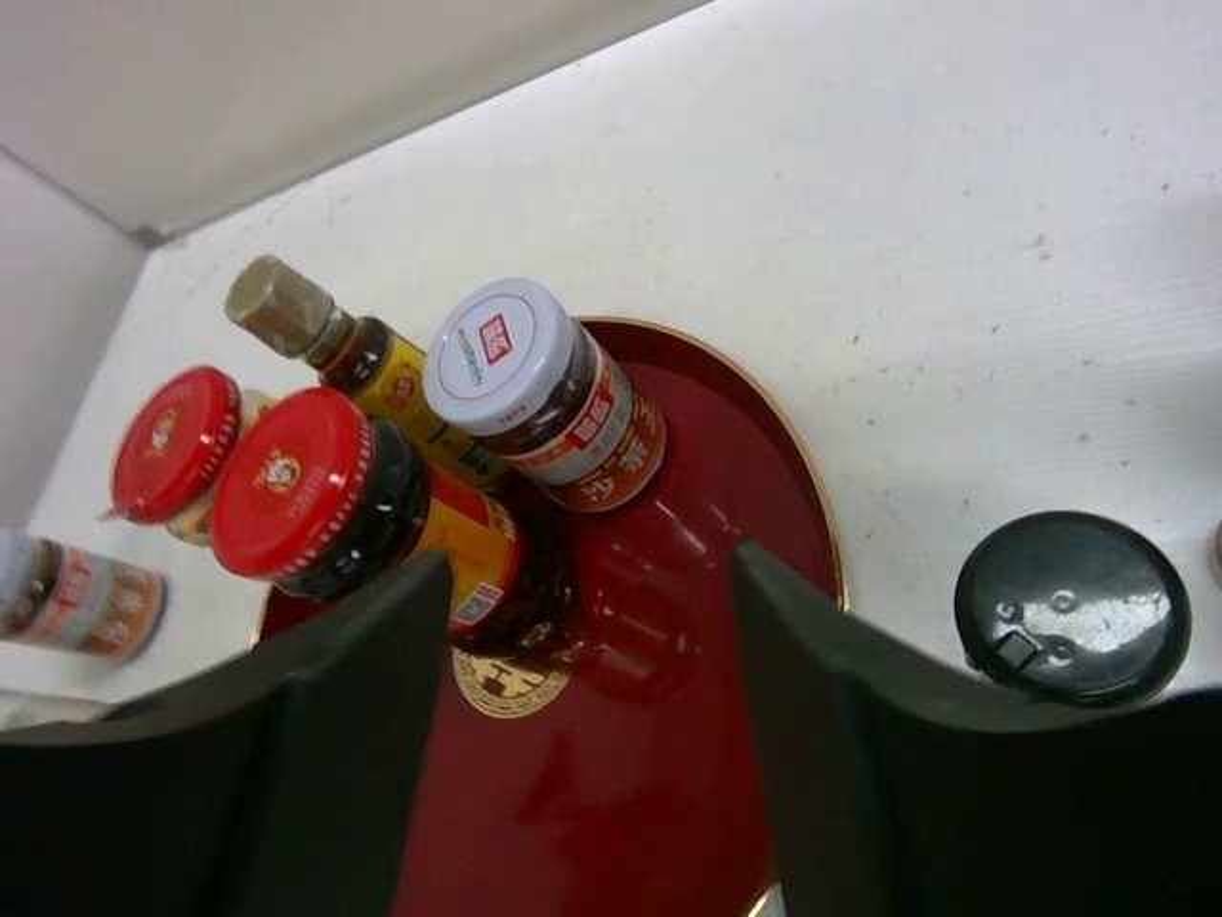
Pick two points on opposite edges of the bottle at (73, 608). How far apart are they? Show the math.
True size ≈ 5.7 cm
Opposite edges: (66, 647), (85, 552)
Apparent size = √((85 − 66)² + (647 − 552)²) = 97 px
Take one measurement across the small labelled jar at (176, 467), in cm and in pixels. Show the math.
True size ≈ 6.2 cm
Opposite edges: (150, 524), (221, 372)
Apparent size = √((221 − 150)² + (524 − 372)²) = 168 px
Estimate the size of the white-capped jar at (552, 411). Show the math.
True size ≈ 10.7 cm
Opposite edges: (452, 311), (635, 495)
Apparent size = √((635 − 452)² + (495 − 311)²) = 260 px
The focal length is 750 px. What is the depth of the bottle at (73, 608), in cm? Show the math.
Distance from the camera = focal length × true size ÷ apparent size = 750 × 5.7 ÷ 97 = 44.1 cm
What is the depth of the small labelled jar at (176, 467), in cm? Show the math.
Distance from the camera = focal length × true size ÷ apparent size = 750 × 6.2 ÷ 168 = 27.7 cm
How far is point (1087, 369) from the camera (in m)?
0.266
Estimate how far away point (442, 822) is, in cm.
31.6
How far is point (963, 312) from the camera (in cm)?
29.8
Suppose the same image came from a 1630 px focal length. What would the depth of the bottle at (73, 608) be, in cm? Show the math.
Distance from the camera = focal length × true size ÷ apparent size = 1630 × 5.7 ÷ 97 = 95.8 cm
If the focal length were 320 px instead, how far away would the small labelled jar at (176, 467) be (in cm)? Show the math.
Distance from the camera = focal length × true size ÷ apparent size = 320 × 6.2 ÷ 168 = 11.8 cm
